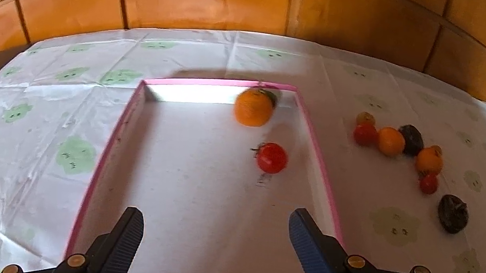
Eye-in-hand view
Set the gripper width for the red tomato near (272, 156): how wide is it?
The red tomato near (272, 156) has a width of 2.8 centimetres.
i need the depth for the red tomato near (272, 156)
Measured from the camera, the red tomato near (272, 156) is 21.0 centimetres away.
